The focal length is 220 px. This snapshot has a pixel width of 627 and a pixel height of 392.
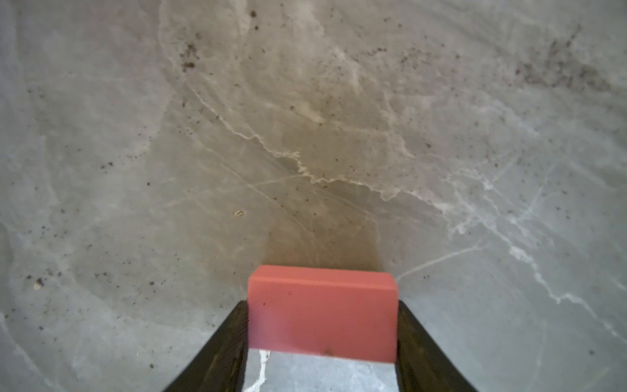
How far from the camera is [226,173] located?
0.341 feet

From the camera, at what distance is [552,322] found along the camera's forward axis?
3.98 inches

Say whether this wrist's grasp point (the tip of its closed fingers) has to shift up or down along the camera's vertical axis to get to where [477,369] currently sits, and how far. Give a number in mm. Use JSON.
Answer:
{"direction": "down", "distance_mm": 28}

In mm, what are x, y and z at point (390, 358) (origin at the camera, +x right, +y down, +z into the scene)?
(29, 60, 84)

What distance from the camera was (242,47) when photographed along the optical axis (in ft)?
0.34

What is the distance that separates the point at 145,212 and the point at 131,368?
2.83 inches

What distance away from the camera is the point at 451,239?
101 millimetres

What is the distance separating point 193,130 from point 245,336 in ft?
0.29

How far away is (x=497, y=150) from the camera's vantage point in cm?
10.1

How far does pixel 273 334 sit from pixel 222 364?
0.81 inches

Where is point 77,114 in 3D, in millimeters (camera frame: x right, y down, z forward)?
(-115, -34, 105)

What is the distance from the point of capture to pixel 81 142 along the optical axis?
0.347ft

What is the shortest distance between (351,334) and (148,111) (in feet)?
0.43

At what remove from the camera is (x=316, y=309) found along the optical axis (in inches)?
3.37

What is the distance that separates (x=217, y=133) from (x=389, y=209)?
0.286ft

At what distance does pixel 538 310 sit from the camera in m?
0.10

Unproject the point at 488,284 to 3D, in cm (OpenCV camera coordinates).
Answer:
(8.0, 4.1, 10.1)

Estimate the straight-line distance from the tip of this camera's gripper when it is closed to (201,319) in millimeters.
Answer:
56

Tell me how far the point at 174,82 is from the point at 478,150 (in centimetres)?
14.5

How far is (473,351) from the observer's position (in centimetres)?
10.2

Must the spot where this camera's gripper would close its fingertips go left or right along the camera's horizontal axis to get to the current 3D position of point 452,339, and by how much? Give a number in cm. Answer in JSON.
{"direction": "right", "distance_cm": 6.3}

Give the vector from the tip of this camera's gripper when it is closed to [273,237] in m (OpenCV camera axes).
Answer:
(-0.020, -0.030, 0.008)
